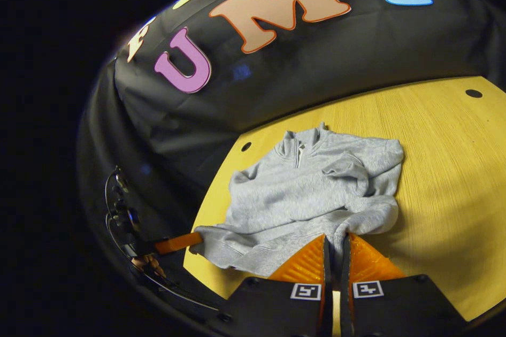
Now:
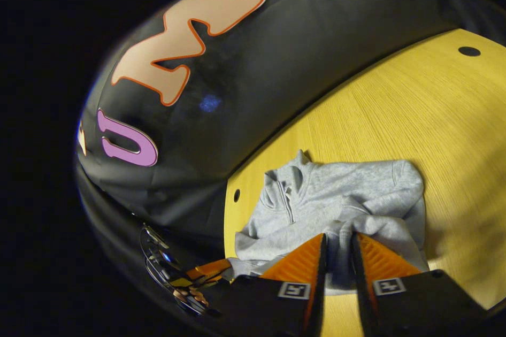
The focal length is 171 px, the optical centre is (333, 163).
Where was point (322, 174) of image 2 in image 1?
[336, 138]
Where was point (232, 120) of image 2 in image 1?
[281, 84]
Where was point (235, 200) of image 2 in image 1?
[243, 150]
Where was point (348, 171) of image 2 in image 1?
[356, 139]
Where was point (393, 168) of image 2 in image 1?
[387, 142]
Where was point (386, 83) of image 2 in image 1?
[402, 98]
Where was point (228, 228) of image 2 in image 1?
[223, 172]
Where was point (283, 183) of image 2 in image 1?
[299, 141]
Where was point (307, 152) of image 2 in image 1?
[327, 125]
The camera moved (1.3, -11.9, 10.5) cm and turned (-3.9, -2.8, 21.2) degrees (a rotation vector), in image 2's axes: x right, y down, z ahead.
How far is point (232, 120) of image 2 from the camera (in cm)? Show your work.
Match in image 1: (281, 84)
Lens distortion: too large to triangulate
Depth ≈ 37.2 cm
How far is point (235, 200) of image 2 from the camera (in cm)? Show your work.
Match in image 1: (243, 150)
Lens distortion: too large to triangulate
Depth ≈ 54.1 cm
